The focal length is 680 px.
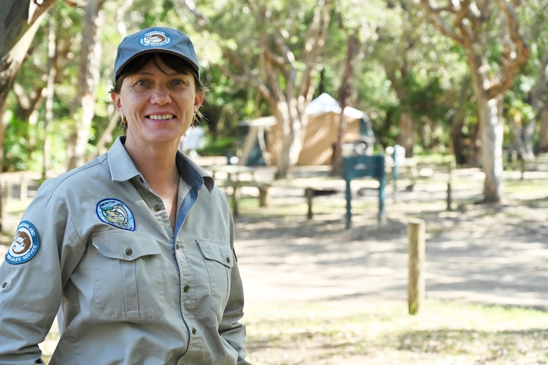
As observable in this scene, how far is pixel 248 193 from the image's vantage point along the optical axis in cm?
1955

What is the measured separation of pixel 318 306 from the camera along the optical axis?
700 cm

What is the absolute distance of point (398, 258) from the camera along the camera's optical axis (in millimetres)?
10133

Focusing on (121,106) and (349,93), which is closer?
(121,106)

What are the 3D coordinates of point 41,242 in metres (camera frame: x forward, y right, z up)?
(1.79, -0.61, -0.16)

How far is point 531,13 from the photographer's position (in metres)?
14.9

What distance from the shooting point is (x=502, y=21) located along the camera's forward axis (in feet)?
50.0

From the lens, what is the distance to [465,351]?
4977mm

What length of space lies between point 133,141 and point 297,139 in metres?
20.1

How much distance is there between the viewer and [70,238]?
5.97 feet

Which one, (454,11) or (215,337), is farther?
(454,11)

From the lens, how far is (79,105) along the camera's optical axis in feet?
33.7

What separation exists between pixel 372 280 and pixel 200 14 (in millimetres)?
11775

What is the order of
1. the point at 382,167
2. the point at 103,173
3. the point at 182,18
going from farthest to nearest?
the point at 182,18
the point at 382,167
the point at 103,173

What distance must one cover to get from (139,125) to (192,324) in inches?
24.5

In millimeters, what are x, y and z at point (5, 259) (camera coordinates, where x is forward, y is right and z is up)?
(1815, -719, -208)

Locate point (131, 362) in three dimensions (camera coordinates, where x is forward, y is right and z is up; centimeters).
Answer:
(186, -39, -49)

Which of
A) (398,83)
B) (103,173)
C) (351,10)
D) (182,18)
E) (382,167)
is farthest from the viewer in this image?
(398,83)

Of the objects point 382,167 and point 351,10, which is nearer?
point 382,167

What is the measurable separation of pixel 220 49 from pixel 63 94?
23.3 ft

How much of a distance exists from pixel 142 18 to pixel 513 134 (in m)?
15.8

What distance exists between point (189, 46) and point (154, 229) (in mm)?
580

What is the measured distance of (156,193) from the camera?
2080 millimetres
